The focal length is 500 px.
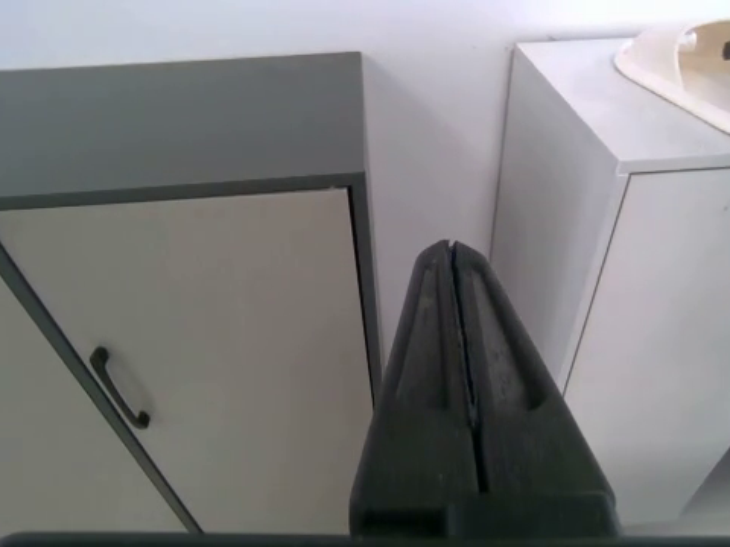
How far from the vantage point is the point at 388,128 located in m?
0.65

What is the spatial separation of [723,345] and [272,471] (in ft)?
1.75

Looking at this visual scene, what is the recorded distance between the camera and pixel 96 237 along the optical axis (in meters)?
0.39

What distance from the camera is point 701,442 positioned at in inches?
24.19

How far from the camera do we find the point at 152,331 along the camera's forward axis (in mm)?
455

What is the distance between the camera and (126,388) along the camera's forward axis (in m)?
0.50

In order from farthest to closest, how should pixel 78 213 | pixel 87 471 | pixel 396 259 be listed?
pixel 396 259 > pixel 87 471 > pixel 78 213

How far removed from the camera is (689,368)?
0.52 metres

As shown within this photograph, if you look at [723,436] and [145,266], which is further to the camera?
[723,436]

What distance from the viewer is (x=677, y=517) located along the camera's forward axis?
0.76 metres

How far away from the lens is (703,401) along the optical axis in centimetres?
55.5

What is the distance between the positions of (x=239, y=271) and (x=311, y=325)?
0.08 m

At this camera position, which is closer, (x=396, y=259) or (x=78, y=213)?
(x=78, y=213)

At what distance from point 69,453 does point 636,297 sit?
0.61 m

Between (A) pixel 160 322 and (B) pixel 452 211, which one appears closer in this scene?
(A) pixel 160 322

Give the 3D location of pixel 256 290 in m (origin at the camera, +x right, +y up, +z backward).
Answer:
(-0.090, -0.015, -0.430)

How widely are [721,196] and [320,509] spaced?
1.954 ft

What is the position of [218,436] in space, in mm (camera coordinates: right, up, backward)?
(-158, -178, -555)

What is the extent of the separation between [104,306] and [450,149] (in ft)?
1.48

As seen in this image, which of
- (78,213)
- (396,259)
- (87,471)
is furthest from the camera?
(396,259)

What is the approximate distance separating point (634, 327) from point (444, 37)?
1.301ft

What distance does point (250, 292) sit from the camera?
1.413 feet

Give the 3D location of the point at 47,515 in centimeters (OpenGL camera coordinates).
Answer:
(-38.8, -29.9, -64.3)
